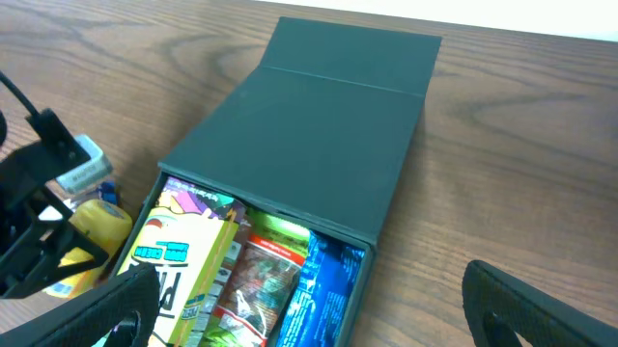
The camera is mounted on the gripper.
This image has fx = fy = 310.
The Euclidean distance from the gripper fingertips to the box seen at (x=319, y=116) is 24 centimetres.
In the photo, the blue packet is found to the right of the gripper.
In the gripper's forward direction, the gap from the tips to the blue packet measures 13 centimetres.
